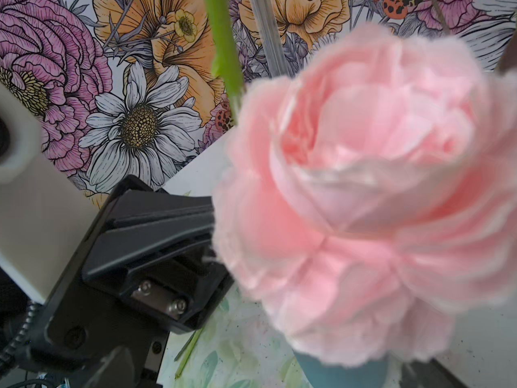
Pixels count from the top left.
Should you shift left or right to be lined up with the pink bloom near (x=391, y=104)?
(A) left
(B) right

(B)

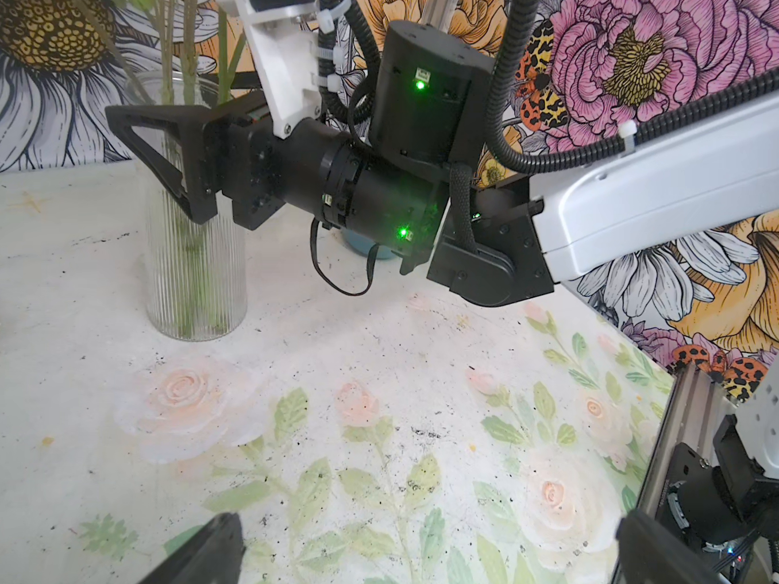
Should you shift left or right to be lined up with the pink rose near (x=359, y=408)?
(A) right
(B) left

(B)

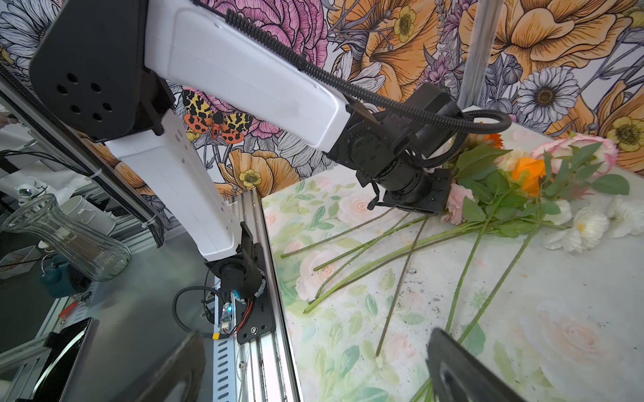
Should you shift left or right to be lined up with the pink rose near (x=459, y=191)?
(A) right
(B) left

(A)

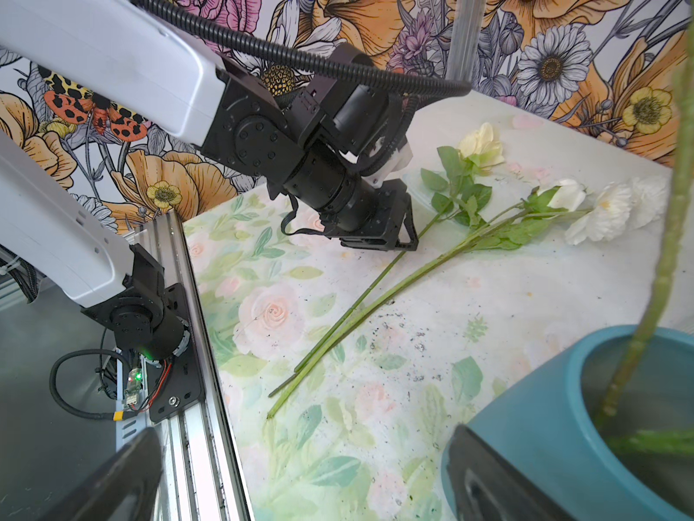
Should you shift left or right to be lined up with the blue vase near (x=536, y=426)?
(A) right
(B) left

(A)

